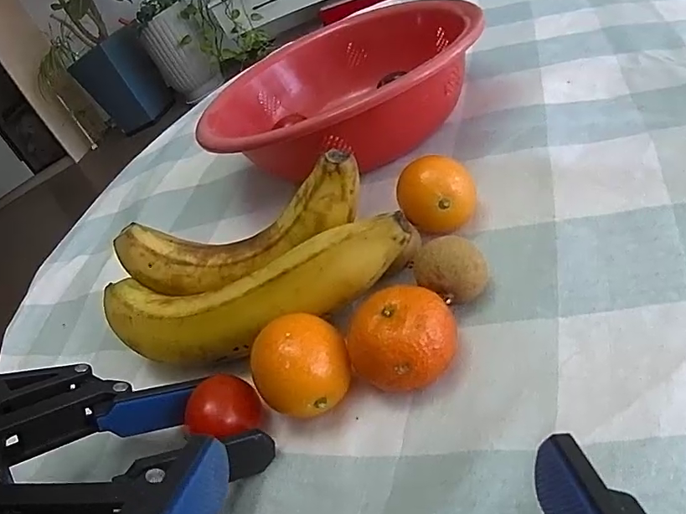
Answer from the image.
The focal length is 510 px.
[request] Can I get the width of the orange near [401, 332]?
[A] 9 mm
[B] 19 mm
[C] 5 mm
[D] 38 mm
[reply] D
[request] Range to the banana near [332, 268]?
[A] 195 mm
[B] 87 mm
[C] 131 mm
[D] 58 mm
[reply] A
